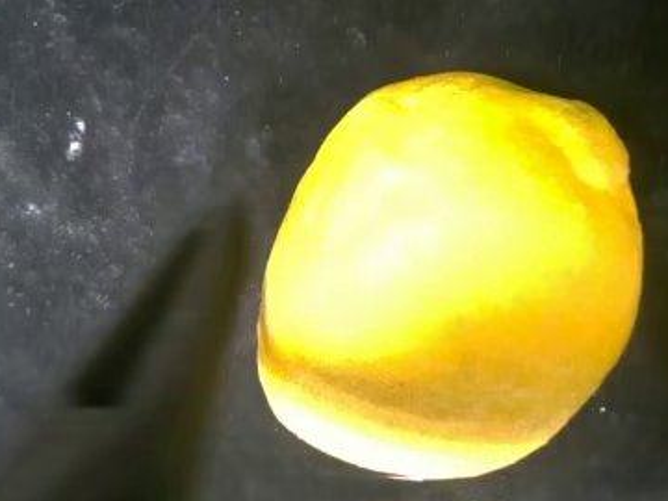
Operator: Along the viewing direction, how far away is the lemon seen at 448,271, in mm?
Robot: 84 mm
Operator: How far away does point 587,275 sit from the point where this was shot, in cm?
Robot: 8.5 cm
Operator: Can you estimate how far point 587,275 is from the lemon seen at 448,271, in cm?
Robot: 2.1 cm
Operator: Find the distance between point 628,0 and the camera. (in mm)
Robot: 100 mm
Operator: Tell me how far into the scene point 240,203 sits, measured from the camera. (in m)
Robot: 0.141 m
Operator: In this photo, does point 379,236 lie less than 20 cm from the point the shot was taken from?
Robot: Yes
